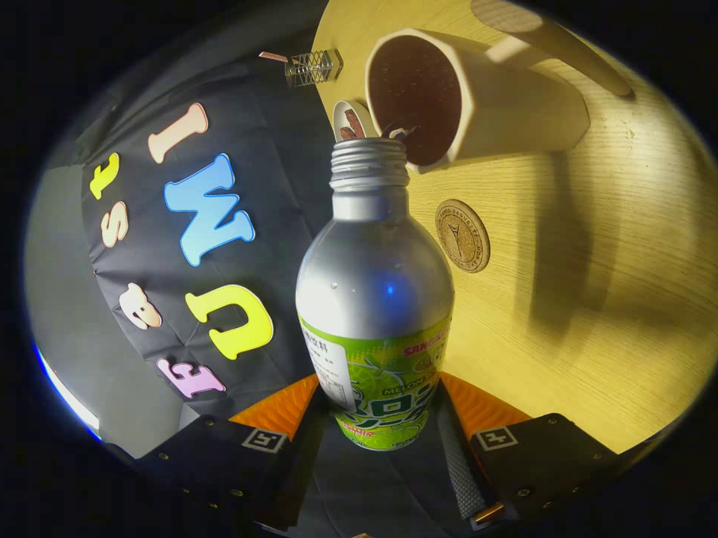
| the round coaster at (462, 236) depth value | 10.7 inches |
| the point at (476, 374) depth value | 16.2 inches |
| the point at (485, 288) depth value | 10.9 inches |
